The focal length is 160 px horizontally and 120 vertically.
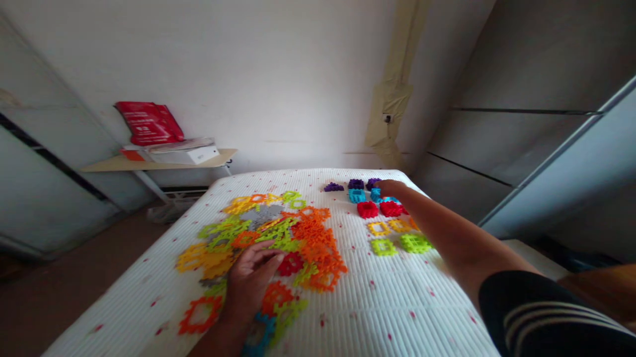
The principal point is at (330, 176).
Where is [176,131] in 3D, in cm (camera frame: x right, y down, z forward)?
(-110.9, -43.5, 113.0)

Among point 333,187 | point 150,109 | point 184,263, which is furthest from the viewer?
point 150,109

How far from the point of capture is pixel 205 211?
0.494m

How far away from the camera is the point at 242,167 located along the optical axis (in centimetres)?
127.6

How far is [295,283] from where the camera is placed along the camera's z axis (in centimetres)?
29.6

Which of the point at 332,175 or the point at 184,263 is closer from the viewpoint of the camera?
the point at 184,263

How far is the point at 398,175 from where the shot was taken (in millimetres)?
720

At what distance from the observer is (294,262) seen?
0.340 m

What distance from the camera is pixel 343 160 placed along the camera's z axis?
4.326ft

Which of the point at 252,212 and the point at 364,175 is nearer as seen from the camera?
the point at 252,212

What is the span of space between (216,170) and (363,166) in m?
1.255

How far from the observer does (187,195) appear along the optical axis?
61.94 inches

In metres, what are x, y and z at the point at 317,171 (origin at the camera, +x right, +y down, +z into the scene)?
(-0.061, -0.032, 0.759)

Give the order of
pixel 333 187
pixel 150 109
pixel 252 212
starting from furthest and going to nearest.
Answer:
1. pixel 150 109
2. pixel 333 187
3. pixel 252 212

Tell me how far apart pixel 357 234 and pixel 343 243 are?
0.161ft

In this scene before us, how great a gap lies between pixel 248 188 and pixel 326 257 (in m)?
0.445

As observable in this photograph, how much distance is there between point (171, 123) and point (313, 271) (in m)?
1.545

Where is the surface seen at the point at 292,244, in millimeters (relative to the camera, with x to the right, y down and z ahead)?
(-90, 220, 378)

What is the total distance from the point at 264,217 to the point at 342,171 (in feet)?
1.447

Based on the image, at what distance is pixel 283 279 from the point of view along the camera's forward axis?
0.310 metres

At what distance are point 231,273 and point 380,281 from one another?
27.1cm

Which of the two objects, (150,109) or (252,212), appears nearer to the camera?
(252,212)

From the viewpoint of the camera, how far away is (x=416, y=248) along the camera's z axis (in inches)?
13.86
